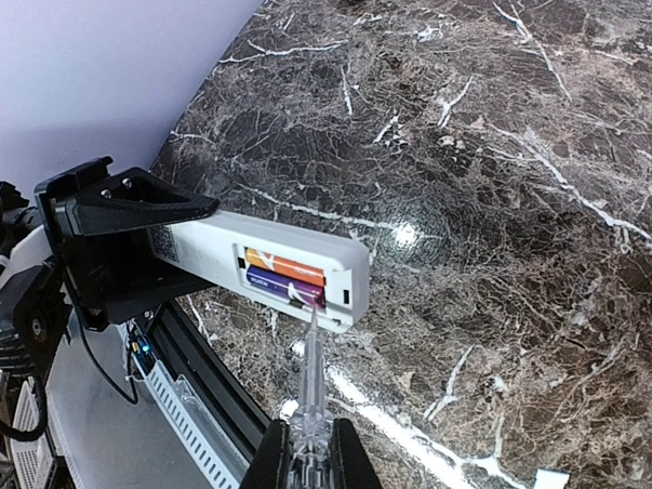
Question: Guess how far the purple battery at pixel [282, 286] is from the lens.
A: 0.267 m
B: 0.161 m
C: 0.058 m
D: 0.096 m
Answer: B

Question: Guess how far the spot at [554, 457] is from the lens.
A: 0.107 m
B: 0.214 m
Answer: B

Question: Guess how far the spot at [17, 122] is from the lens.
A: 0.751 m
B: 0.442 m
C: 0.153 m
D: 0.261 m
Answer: B

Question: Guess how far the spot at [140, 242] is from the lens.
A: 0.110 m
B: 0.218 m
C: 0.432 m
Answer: B

